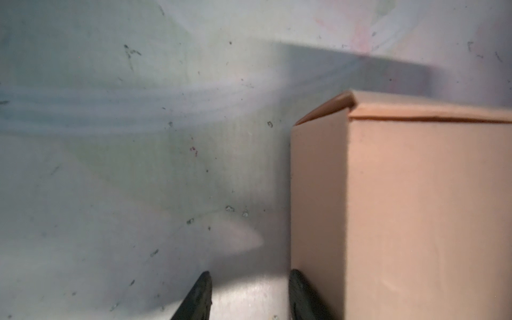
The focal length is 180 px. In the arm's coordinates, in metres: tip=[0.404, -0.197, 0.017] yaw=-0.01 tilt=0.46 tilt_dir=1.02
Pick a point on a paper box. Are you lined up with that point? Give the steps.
Paper box: at (415, 207)
Where the gripper would land: (243, 269)
Gap right in the image ≈ 0.057 m
Gap up in the image ≈ 0.041 m
Image right, in the arm's axes = (cos(yaw), sin(yaw)) = (cos(-0.01), sin(-0.01)) = (1.000, -0.010)
Image up, in the arm's axes = (-sin(yaw), cos(yaw)) = (0.010, 1.000)
Move = gap right × image right + gap up × image up = 0.057 × (1.000, -0.010) + 0.041 × (0.010, 1.000) = (0.057, 0.040) m
New position = tip + move = (0.404, -0.197) + (0.057, 0.040) = (0.461, -0.157) m
Distance to move = √(0.057² + 0.040²) = 0.070 m
Lined up (within 0.02 m)? 0.070 ≥ 0.02, so no
